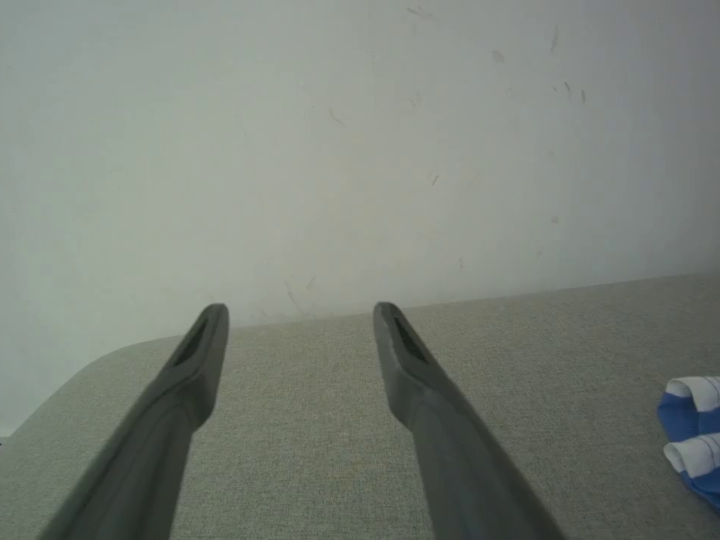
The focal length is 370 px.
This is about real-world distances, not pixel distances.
Question: What is the Euclidean distance between point <123, 108> and point <466, 106>? Tell me briefly.
Answer: Looks like 0.45 m.

Question: What is the Euclidean distance between point <595, 295> and point <293, 385>? Tell me briefly.
Answer: Looks like 0.32 m.

Question: What is the Euclidean distance between point <118, 137> and point <450, 309>? Tell me briefly.
Answer: Looks like 0.50 m.

Question: What's the distance from my viewpoint to point <293, 385>? Tell me briefly.
Answer: Roughly 0.34 m from the viewpoint.

Question: Does point <450, 309> sit beyond the 0.3 m mark from the camera?
Answer: Yes

Question: From where the camera stands, is point <683, 210> or point <595, 295> closer? Answer in a sentence.
Answer: It's point <595, 295>.

Question: Looking at this photo, what's the depth of point <123, 108>? Tell me briefly.
Answer: 0.46 m, roughly.

Question: In this picture, how far from the camera is point <118, 137>? Answer in a sentence.
Answer: It's about 0.48 m away.

